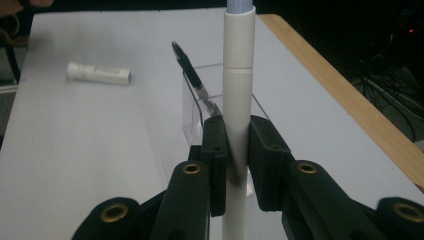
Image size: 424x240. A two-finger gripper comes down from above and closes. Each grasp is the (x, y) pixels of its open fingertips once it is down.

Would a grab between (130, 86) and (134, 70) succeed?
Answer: No

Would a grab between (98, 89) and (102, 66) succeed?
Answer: Yes

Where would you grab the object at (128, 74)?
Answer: [[78, 89], [116, 66]]

